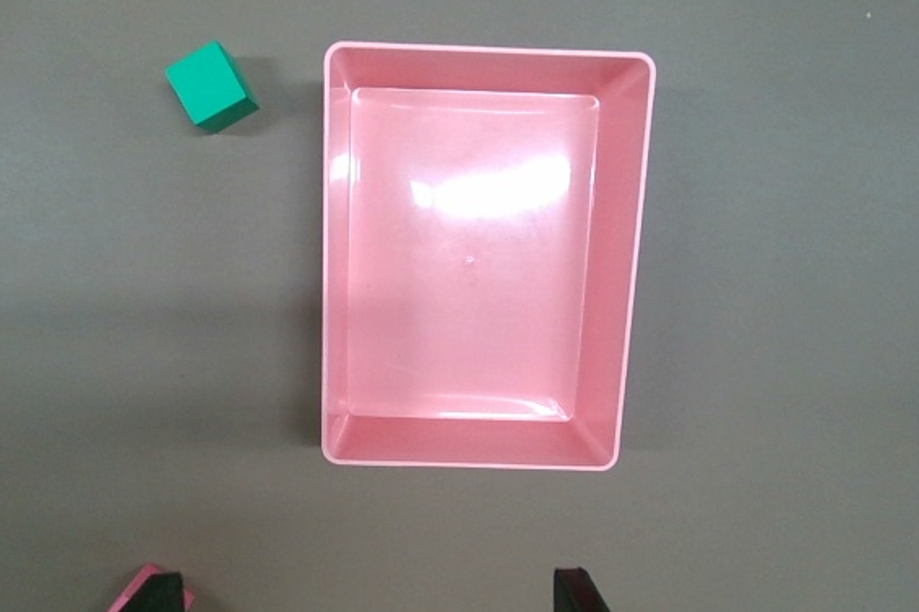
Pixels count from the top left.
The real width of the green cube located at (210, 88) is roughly 53 mm.
